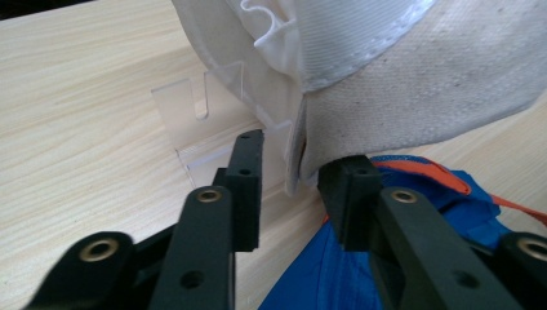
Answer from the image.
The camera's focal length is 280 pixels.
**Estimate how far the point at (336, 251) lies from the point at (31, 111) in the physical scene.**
Somewhere around 28.5 centimetres.

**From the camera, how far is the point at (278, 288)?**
Estimated at 13.4 centimetres.

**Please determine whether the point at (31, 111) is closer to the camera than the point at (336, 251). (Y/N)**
N.

